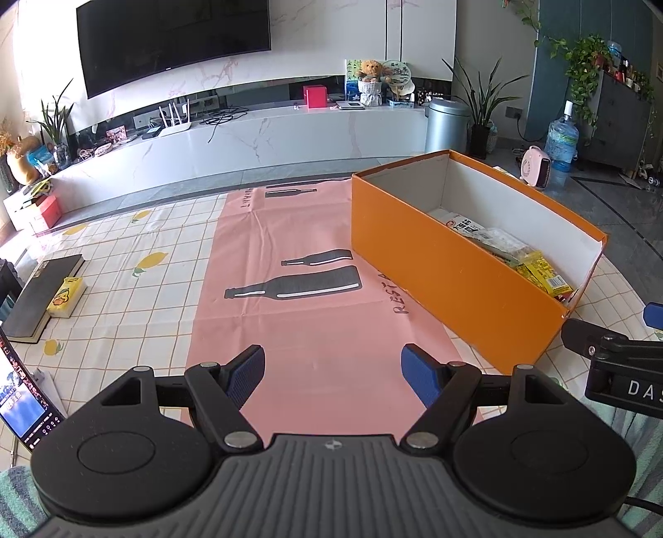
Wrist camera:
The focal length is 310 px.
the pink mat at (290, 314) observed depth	35.9 centimeters
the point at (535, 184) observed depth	150.8 centimeters
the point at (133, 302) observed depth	37.6 centimeters
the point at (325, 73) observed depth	158.8 centimeters
